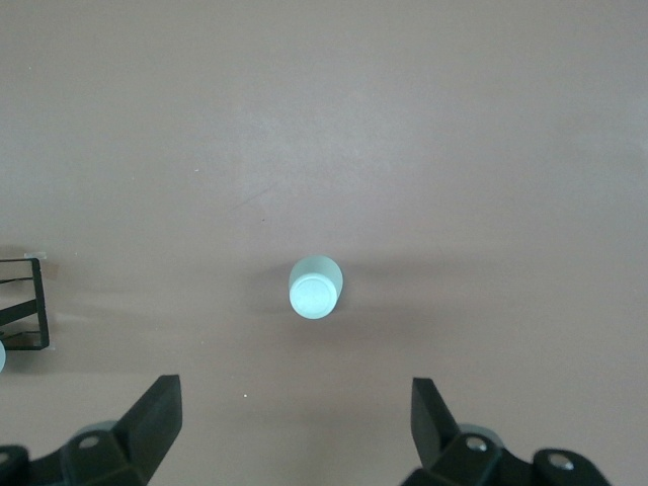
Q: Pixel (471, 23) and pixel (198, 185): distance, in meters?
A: 0.415
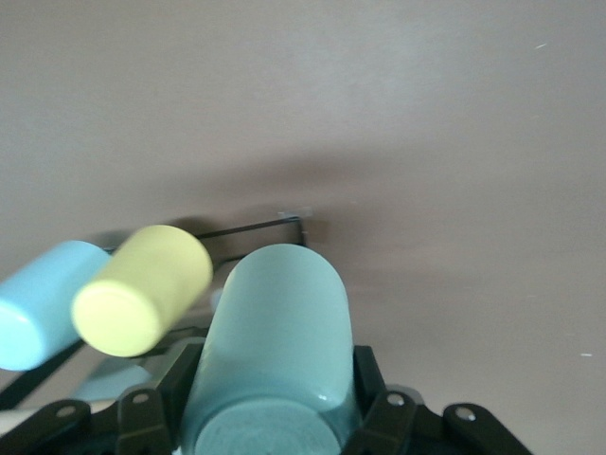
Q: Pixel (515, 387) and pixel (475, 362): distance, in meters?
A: 0.059
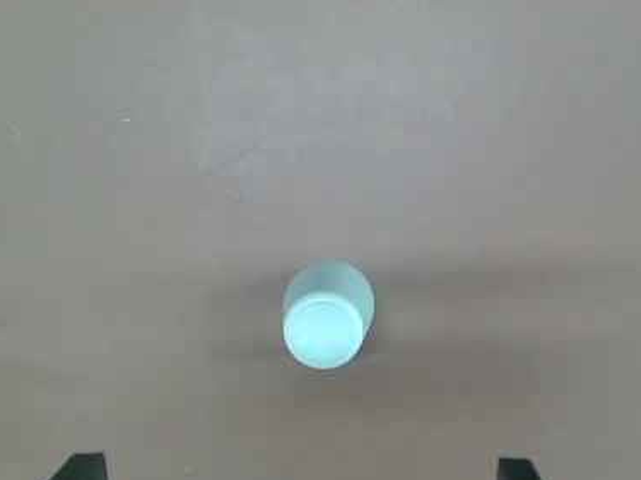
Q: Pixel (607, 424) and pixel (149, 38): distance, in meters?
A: 0.491
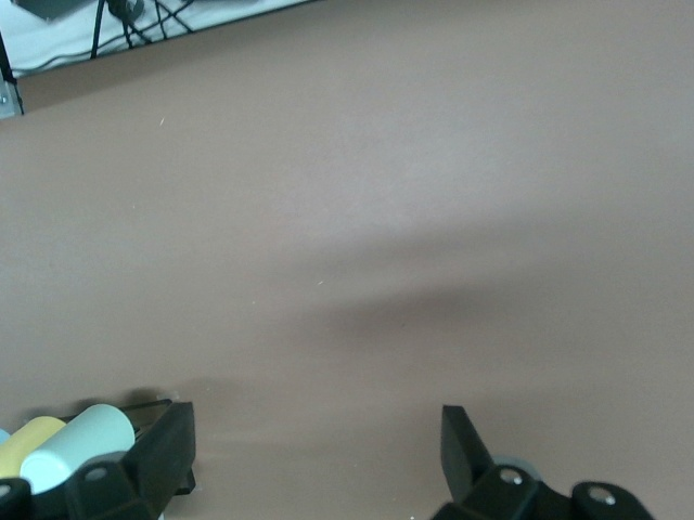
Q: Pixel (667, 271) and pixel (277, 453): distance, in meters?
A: 0.514
